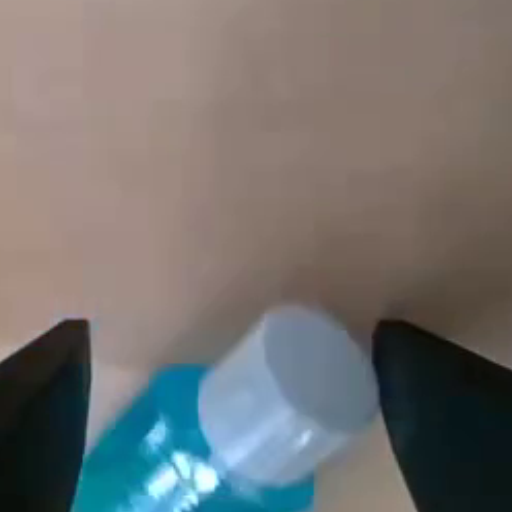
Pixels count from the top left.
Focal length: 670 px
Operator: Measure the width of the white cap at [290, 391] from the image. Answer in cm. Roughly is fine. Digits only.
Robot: 3
